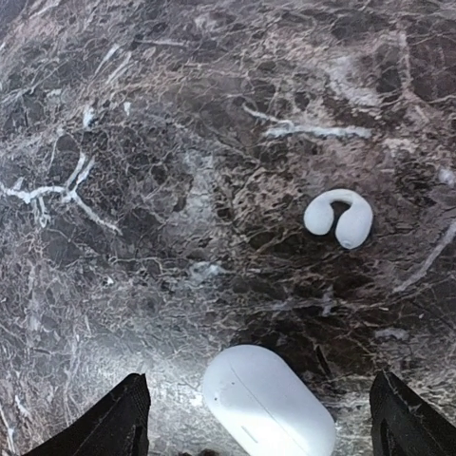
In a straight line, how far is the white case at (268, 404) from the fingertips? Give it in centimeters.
Distance is 2.6 centimetres.
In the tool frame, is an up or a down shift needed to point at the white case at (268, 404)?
In the gripper's frame, the vertical direction toward the white case at (268, 404) is down.
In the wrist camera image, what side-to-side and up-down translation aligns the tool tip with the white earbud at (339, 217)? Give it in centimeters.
Move 3.3 centimetres to the right and 3.5 centimetres up.
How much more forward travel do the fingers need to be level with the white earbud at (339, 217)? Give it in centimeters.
It's 5.9 centimetres.
